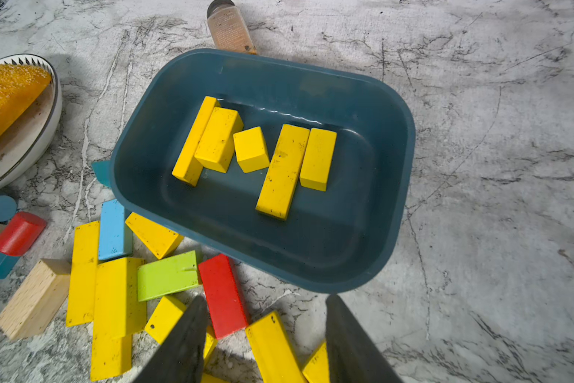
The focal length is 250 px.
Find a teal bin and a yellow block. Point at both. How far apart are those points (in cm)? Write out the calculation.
Teal bin: at (325, 249), depth ≈ 22.8 cm
Yellow block: at (284, 170), depth ≈ 24.5 cm
Gap in the image plane ≈ 7.7 cm
Depth gap = 24.5 - 22.8 = 1.7 cm
Straight-line distance = √(gap in the image plane² + depth gap²) = √(7.7² + 1.7²) = 7.9 cm
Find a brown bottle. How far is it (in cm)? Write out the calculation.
Location: (227, 25)
Opposite edges: (212, 36), (245, 23)
Size in the image = √((245 - 212)² + (36 - 23)²) = 35 px
Actual size ≈ 4.1 cm
Distance from the camera = focal length · actual size / size in the image = 250 · 4.1 / 35 = 29.3 cm
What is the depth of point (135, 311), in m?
0.227
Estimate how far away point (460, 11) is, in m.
0.298
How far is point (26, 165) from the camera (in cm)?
30.0
